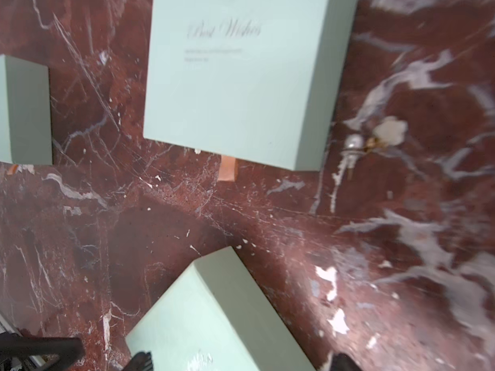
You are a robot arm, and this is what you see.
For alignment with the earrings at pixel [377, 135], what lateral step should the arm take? 2.4 inches to the right to line up with the earrings at pixel [377, 135].
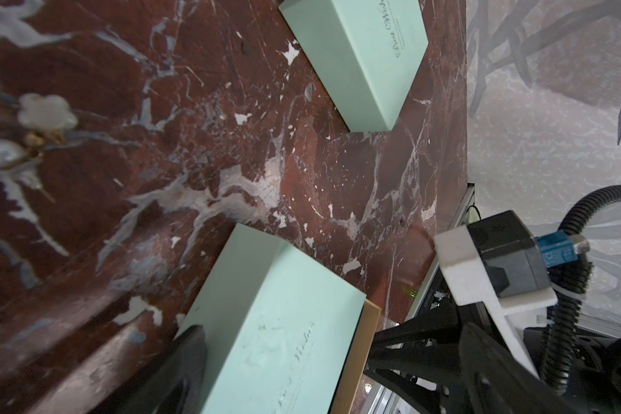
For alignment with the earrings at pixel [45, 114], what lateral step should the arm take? 3.4 inches to the left to line up with the earrings at pixel [45, 114].
